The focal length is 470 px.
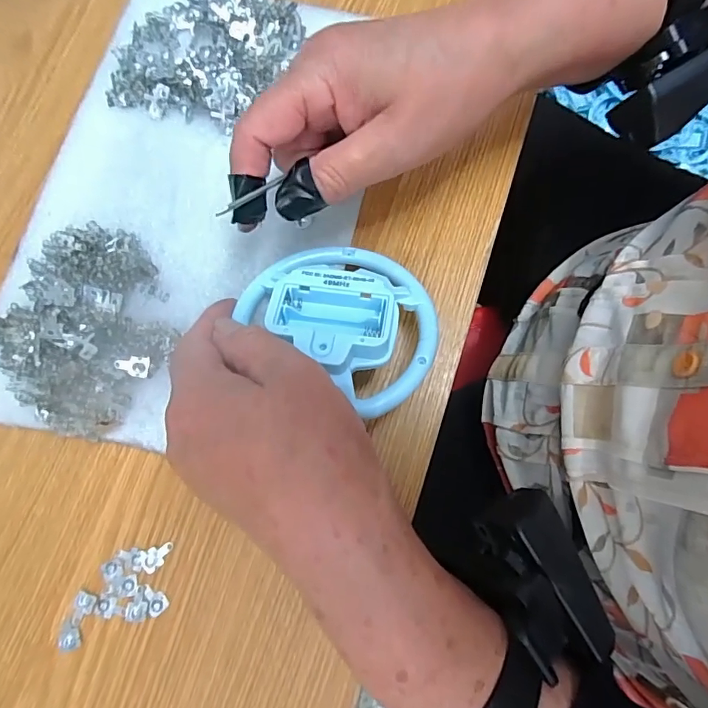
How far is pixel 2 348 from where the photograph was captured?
251 millimetres

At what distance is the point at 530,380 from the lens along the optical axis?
331 mm

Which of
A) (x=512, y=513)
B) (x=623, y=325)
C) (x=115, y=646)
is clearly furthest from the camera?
(x=623, y=325)

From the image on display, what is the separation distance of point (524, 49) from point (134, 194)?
22.4cm

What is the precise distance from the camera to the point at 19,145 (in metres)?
0.299

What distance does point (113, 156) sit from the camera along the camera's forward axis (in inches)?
11.41

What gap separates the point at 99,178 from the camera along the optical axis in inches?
11.24

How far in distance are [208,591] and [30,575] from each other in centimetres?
9.1

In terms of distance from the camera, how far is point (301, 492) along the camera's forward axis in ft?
0.522

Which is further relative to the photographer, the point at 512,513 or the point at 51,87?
the point at 51,87

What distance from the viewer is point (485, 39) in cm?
19.8

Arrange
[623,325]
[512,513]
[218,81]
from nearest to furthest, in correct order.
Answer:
[512,513] < [623,325] < [218,81]

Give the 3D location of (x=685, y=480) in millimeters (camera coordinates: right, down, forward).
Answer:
(145, 55, 205)

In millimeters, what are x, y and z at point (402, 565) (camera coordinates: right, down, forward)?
(16, 72, 159)

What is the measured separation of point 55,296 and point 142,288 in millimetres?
45

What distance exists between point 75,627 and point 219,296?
18.2 centimetres

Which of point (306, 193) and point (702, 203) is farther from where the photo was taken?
point (702, 203)

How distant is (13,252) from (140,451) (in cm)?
14.7

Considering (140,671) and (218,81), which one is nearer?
(140,671)

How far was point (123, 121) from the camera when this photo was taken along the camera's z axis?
0.297 meters

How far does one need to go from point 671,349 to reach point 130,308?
0.934ft

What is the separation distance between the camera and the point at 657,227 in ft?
0.954

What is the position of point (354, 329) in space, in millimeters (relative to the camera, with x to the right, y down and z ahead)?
(0, -12, 232)
